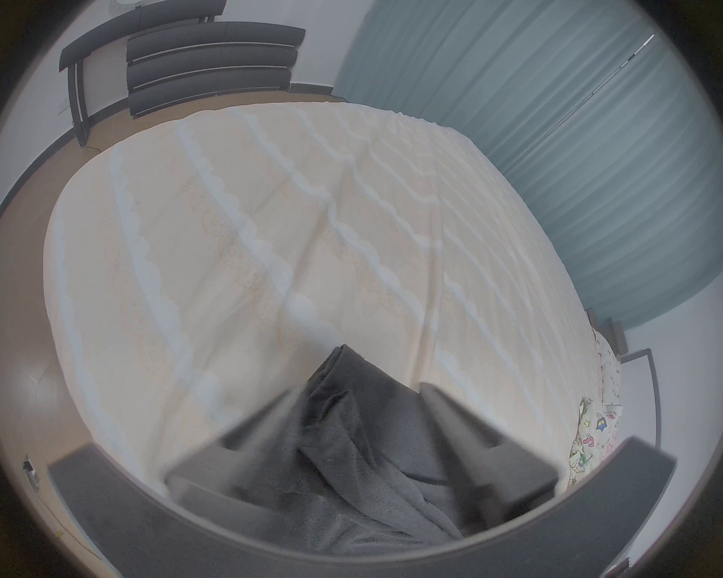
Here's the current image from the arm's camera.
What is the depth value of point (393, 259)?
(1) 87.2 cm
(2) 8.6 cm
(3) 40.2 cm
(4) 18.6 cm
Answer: (4)
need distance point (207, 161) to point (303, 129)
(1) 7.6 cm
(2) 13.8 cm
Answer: (2)
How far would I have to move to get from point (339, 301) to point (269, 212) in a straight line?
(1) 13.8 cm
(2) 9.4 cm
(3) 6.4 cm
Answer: (2)
